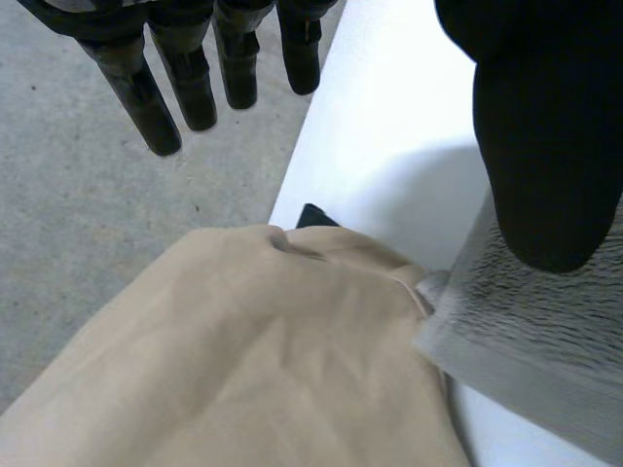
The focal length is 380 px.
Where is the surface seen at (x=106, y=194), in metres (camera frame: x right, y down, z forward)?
(-0.259, -0.054, 0.479)

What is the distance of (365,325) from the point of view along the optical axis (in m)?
0.152

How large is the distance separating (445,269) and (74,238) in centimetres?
46.2

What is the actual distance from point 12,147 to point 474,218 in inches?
19.90

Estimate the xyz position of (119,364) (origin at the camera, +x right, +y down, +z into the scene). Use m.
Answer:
(-0.081, 0.054, 0.159)

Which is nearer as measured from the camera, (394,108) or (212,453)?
(212,453)

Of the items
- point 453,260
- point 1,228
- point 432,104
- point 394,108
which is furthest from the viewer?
point 1,228

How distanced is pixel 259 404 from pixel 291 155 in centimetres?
44.9

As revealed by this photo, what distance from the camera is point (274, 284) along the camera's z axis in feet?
0.475

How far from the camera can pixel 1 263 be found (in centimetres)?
45.1

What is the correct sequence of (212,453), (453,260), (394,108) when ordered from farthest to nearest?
(394,108) → (453,260) → (212,453)

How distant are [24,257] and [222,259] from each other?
0.428 m

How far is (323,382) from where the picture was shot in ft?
0.481

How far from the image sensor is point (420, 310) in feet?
0.515

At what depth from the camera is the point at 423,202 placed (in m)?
0.224

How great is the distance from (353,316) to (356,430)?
42mm

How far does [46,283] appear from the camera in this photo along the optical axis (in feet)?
1.542

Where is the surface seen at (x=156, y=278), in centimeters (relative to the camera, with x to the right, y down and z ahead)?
(-8.1, 2.2, 19.8)

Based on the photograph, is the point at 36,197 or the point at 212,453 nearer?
the point at 212,453

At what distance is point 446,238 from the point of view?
0.198 m

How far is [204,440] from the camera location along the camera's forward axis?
0.142 meters

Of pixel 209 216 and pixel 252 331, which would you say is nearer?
pixel 252 331

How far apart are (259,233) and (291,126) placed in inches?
16.45
